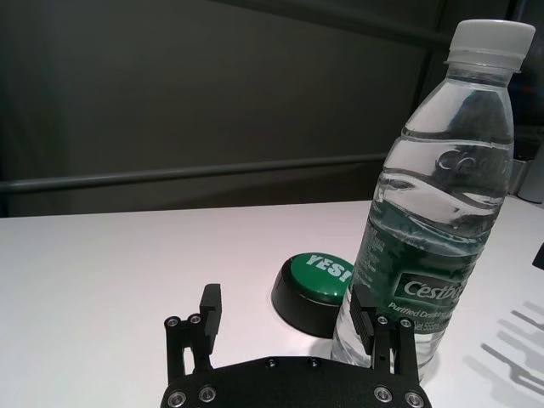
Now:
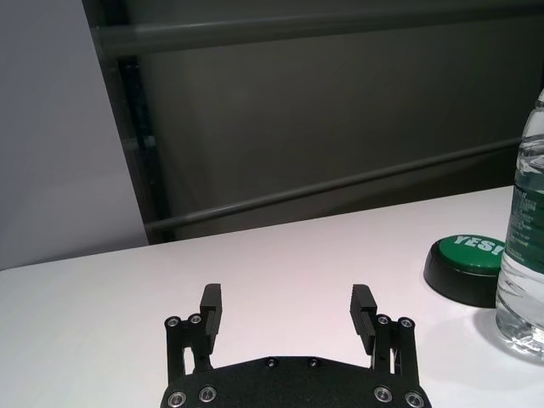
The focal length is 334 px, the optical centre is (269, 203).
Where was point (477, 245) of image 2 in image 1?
[327, 268]
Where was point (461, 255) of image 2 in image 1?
[311, 279]
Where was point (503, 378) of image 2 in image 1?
out of view
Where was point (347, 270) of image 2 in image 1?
[190, 280]
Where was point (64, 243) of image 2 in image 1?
out of view
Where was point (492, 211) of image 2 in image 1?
[352, 226]
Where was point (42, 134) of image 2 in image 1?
out of view
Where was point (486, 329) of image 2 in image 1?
hidden
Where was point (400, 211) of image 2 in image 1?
[268, 214]
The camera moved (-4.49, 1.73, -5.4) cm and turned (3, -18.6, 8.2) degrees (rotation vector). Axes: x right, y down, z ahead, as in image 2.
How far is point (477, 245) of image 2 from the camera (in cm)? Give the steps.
In image 1: (327, 268)
Lens distortion: small
Corrected for the turn = (327, 268) rotated by (-3, 18.6, -8.2) degrees = (463, 277)
Disparity in y = 277 − 245 = 32 px
Pixels from centre = 277 − 203 = 74 px
Depth = (focal length × move down − pixels from centre × move ahead) ÷ disparity = (334 × 1.73 − 74 × (-5.4)) ÷ 32 = (577.82 − (-399.6)) ÷ 32 = 977.42 ÷ 32 = 30.5 cm
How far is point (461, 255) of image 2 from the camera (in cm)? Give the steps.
In image 1: (311, 279)
Lens distortion: small
Corrected for the turn = (311, 279) rotated by (-3, 18.6, -8.2) degrees = (445, 291)
Disparity in y = 291 − 255 = 36 px
Pixels from centre = 291 − 203 = 88 px
Depth = (focal length × move down − pixels from centre × move ahead) ÷ disparity = (334 × 1.73 − 88 × (-5.4)) ÷ 36 = (577.82 − (-475.2)) ÷ 36 = 1053.02 ÷ 36 = 29.3 cm
